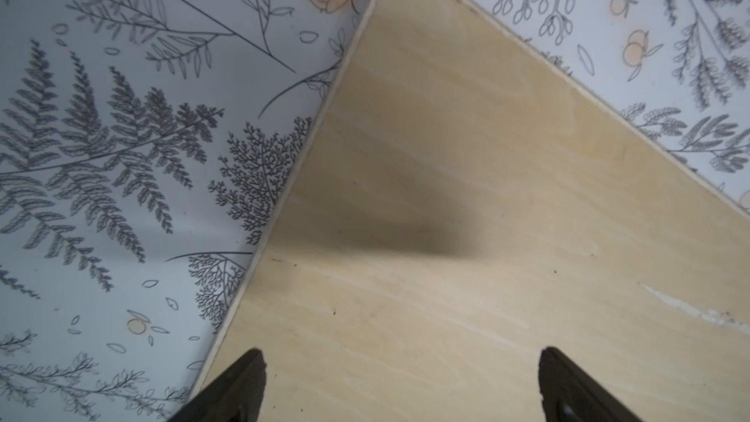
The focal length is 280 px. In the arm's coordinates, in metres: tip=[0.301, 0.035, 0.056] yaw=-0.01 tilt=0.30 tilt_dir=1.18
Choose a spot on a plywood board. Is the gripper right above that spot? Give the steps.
Plywood board: at (487, 227)
Going straight down, the gripper lands at: (388, 294)
Gap right in the picture ≈ 0.047 m
Gap up in the picture ≈ 0.030 m
Picture right, in the arm's axes = (cos(yaw), sin(yaw)) = (cos(-0.01), sin(-0.01)) = (1.000, -0.010)
Picture up, in the arm's axes = (-sin(yaw), cos(yaw)) = (0.010, 1.000)
Move = gap right × picture right + gap up × picture up = 0.047 × (1.000, -0.010) + 0.030 × (0.010, 1.000) = (0.047, 0.030) m
Target = tip + move = (0.301, 0.035) + (0.047, 0.030) = (0.348, 0.065) m
Distance to move = √(0.047² + 0.030²) = 0.056 m
Lined up (within 0.02 m)? 0.056 ≥ 0.02, so no
